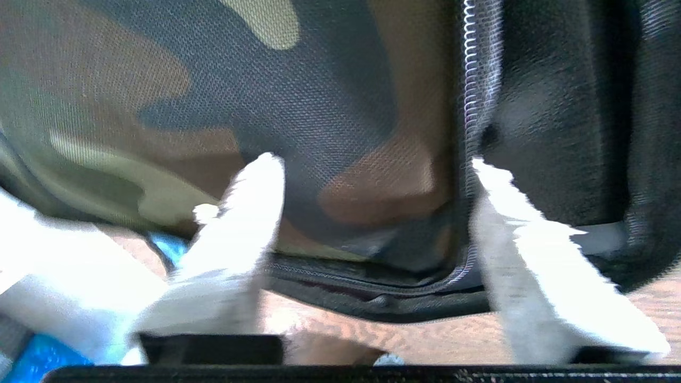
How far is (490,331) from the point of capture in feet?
1.44

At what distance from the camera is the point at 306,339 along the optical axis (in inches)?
25.68

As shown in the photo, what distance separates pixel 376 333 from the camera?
21.36 inches
